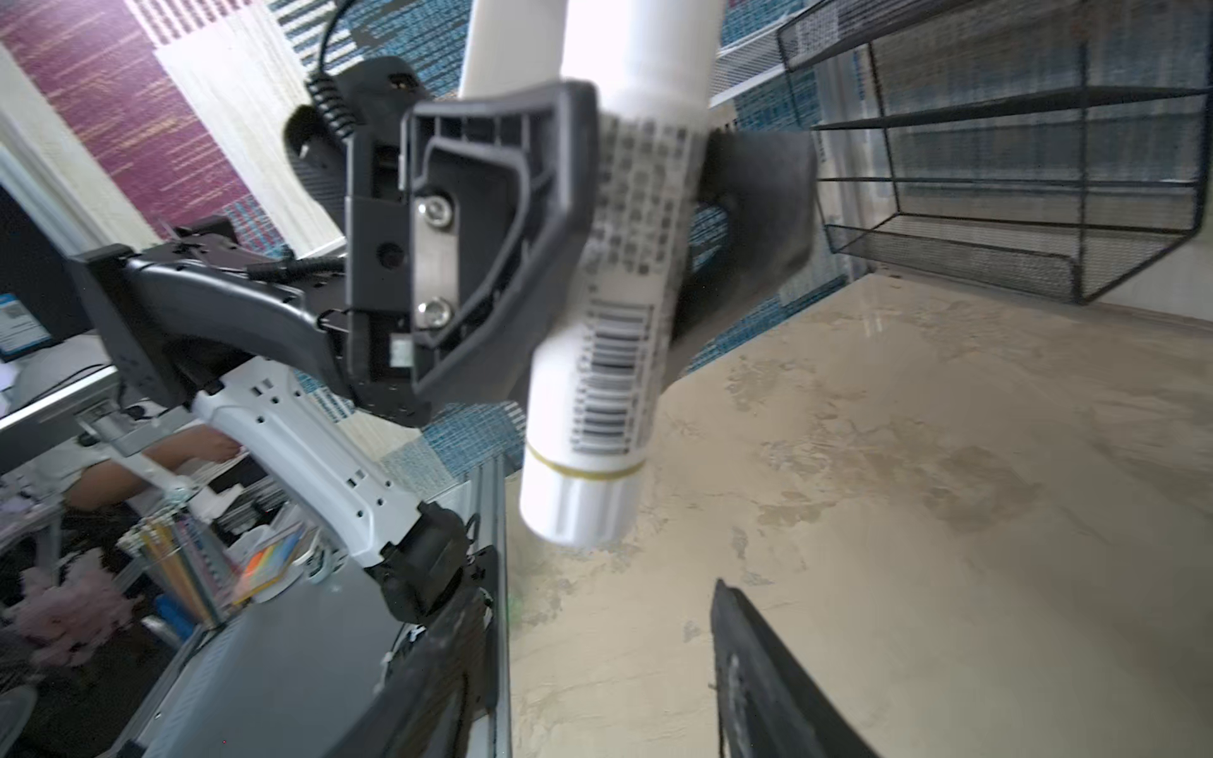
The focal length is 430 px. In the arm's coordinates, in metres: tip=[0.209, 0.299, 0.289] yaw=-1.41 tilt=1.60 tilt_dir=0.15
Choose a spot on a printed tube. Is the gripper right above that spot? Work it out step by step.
Printed tube: at (616, 314)
Spot straight below the gripper: (594, 617)
Gap right in the picture: about 0.029 m
Gap up in the picture: about -0.002 m
Picture right, in the arm's axes = (cos(yaw), sin(yaw)) = (cos(-1.41), sin(-1.41)) = (0.160, -0.987)
Picture up, in the arm's axes = (-sin(yaw), cos(yaw)) = (0.987, 0.160)
Move = gap right * picture right + gap up * picture up = 0.029 * (0.160, -0.987) + (-0.002) * (0.987, 0.160) = (0.003, -0.029) m
New position = tip + move = (0.209, 0.299) + (0.003, -0.029) = (0.212, 0.270) m
Length of the move = sqrt(0.003^2 + (-0.029)^2) = 0.029 m
Lined up (within 0.02 m)? 0.029 >= 0.02, so no
